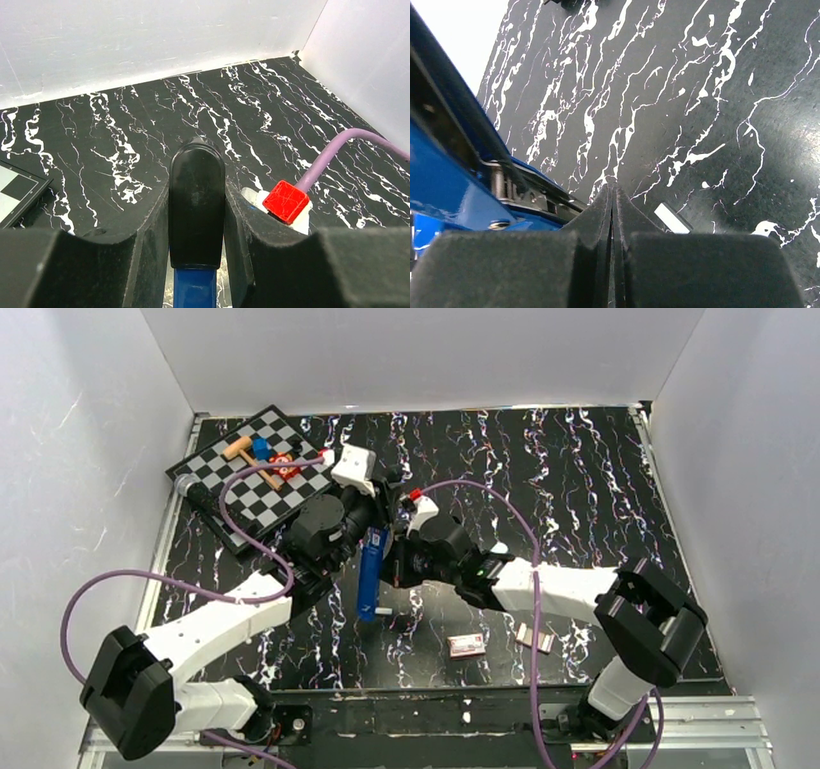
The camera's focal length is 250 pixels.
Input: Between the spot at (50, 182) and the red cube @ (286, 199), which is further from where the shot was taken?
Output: the spot at (50, 182)
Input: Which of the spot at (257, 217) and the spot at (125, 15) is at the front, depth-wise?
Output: the spot at (257, 217)
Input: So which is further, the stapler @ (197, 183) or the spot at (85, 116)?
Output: the spot at (85, 116)
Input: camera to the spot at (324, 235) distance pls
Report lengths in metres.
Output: 0.036 meters
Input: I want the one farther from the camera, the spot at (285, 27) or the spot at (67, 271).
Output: the spot at (285, 27)
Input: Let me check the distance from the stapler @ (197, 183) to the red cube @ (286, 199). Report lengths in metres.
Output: 0.048 meters
